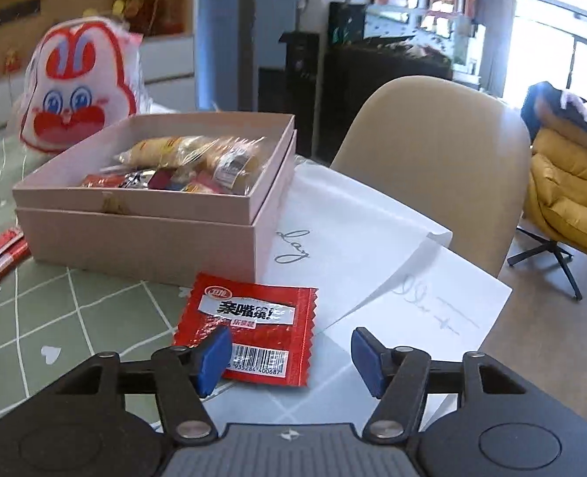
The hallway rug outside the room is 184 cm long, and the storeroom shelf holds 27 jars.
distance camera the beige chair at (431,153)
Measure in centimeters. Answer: 54.5 centimetres.
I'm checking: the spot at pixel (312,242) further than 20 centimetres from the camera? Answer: Yes.
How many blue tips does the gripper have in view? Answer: The gripper has two blue tips in view.
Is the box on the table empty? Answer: No, the box has packaged items inside it.
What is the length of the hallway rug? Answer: The hallway rug is 184 cm long.
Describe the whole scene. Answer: A black gripper with blue tips reaches toward a table with a green checked covering and white paper on it. A red packet with white lettering lies in front of a pinkish open box of packaged items, and a bag with a cartoon face stands behind. Chairs and dark furniture can be seen in the background.
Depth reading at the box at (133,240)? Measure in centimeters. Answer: 18.5 centimetres.
